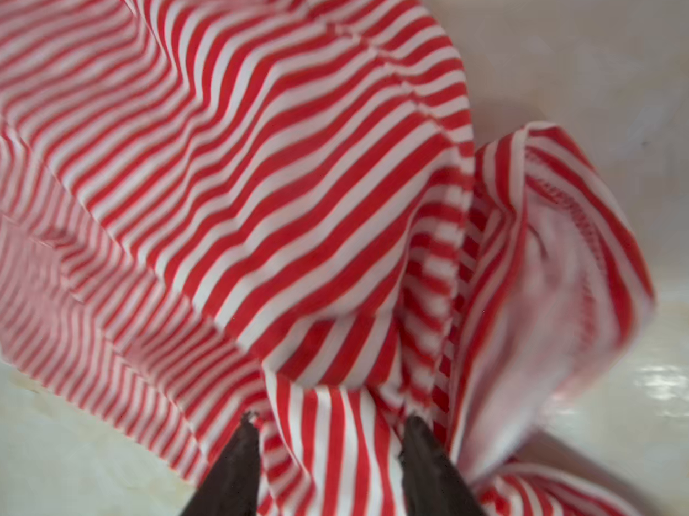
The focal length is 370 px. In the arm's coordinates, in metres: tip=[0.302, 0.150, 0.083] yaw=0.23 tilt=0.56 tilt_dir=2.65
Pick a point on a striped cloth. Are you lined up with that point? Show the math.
Striped cloth: at (205, 180)
Spot straight below the gripper: (375, 368)
Offset right in the picture ≈ -0.088 m
Offset up in the picture ≈ 0.064 m
Picture right, in the arm's axes = (cos(yaw), sin(yaw)) = (cos(0.23), sin(0.23)) = (0.974, 0.228)
Picture up, in the arm's axes = (-sin(yaw), cos(yaw)) = (-0.228, 0.974)
Move = offset right * picture right + offset up * picture up = -0.088 * (0.974, 0.228) + 0.064 * (-0.228, 0.974) = (-0.100, 0.042) m
Goal = tip + move = (0.302, 0.150) + (-0.100, 0.042) = (0.202, 0.192) m
Distance to move = sqrt((-0.100)^2 + 0.042^2) = 0.108 m
Lined up (within 0.02 m)? 0.108 >= 0.02, so no
